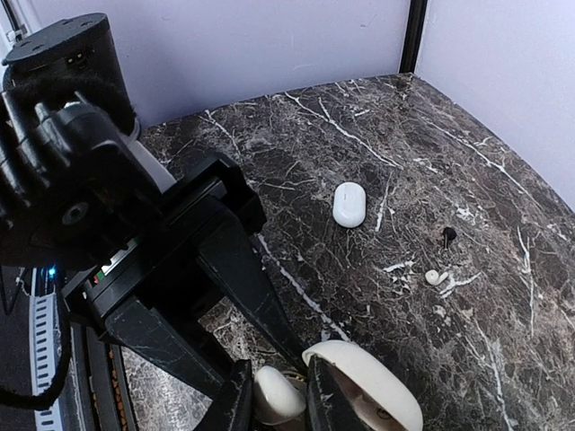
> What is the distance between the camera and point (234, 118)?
53.0 cm.
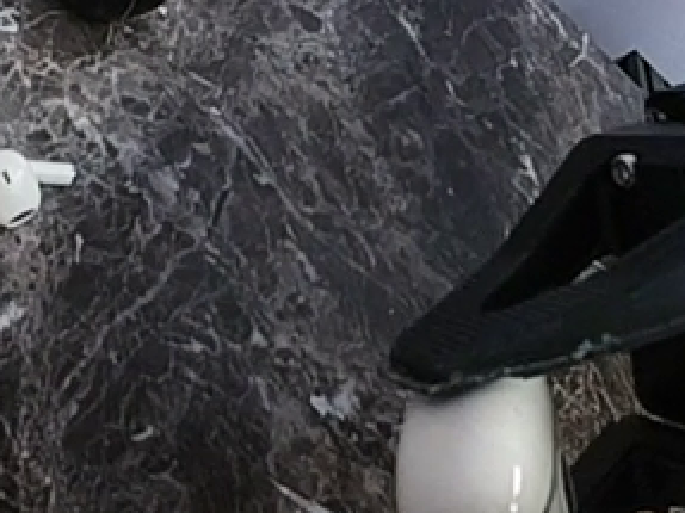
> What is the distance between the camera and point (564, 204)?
14.7 cm.
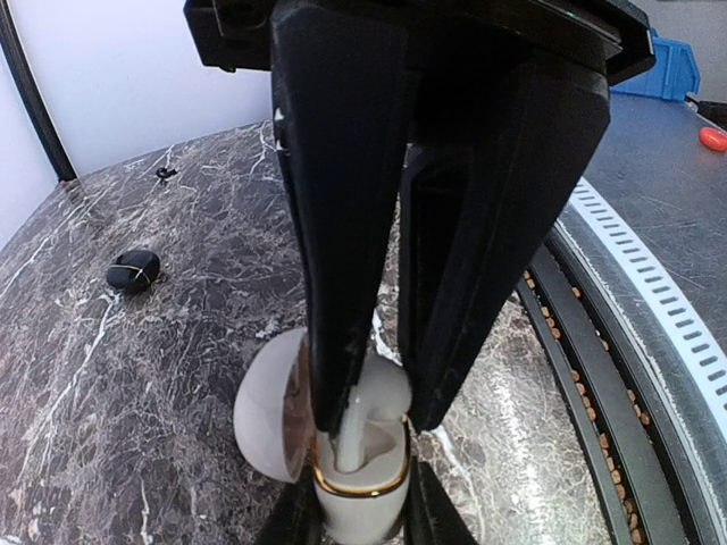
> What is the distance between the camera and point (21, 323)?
31.1 cm.
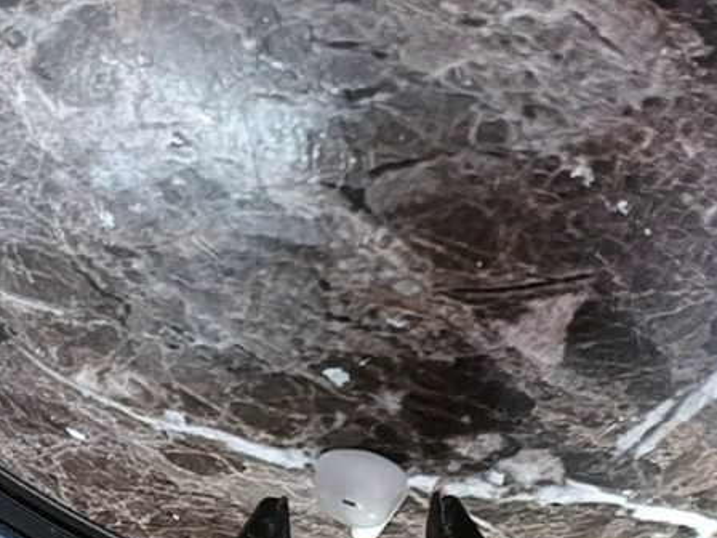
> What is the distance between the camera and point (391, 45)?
6.7 cm.
